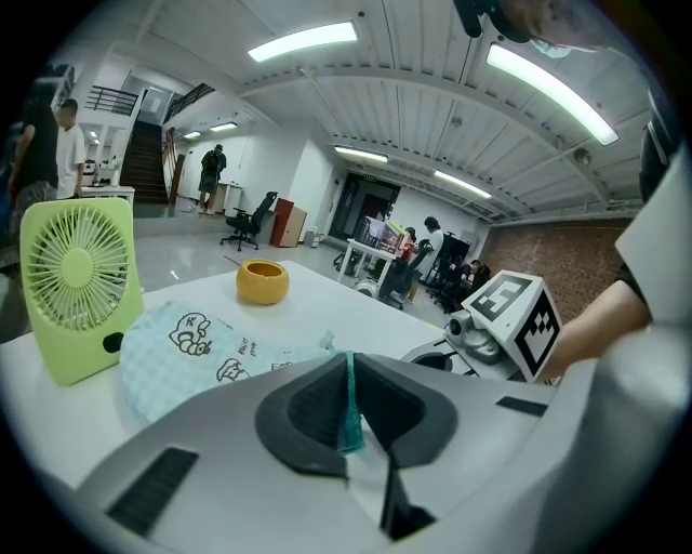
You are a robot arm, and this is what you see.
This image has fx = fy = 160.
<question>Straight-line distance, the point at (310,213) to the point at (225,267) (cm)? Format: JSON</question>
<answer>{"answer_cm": 286}</answer>
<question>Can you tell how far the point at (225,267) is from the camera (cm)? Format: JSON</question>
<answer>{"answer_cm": 176}</answer>
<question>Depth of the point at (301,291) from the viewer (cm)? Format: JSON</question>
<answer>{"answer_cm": 37}</answer>
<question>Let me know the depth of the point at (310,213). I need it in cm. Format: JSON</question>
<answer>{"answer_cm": 409}</answer>
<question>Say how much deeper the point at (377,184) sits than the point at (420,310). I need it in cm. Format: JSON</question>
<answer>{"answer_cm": 177}</answer>
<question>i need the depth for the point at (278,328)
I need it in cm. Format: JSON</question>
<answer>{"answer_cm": 24}</answer>
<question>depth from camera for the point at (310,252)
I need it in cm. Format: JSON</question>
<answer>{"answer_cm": 375}</answer>
